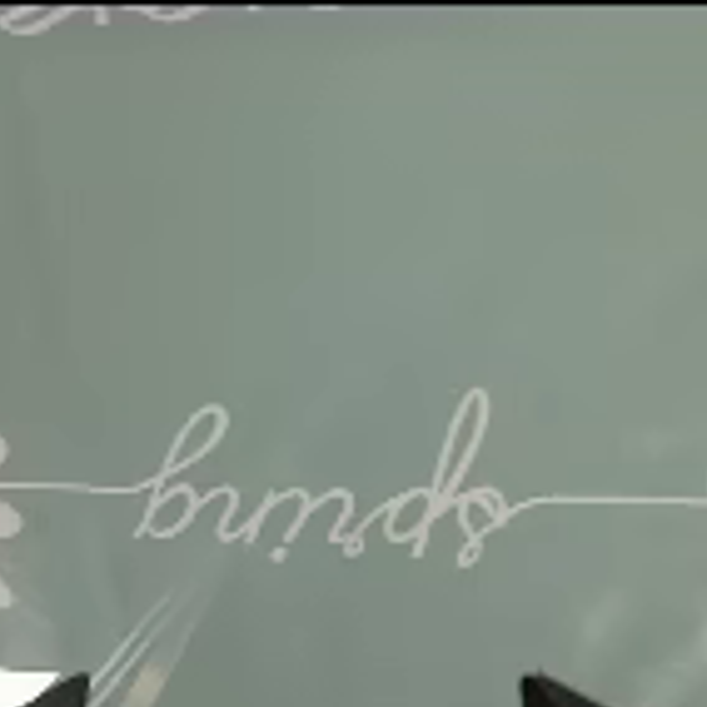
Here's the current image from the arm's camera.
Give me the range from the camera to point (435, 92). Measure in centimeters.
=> Around 26.1 cm.
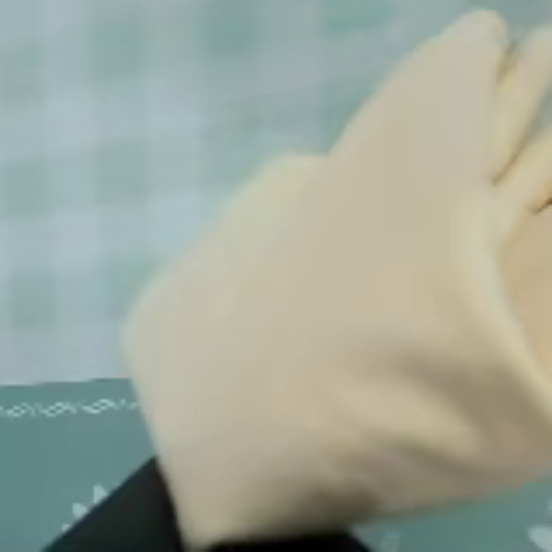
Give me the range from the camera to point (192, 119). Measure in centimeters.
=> Around 52.8 cm.
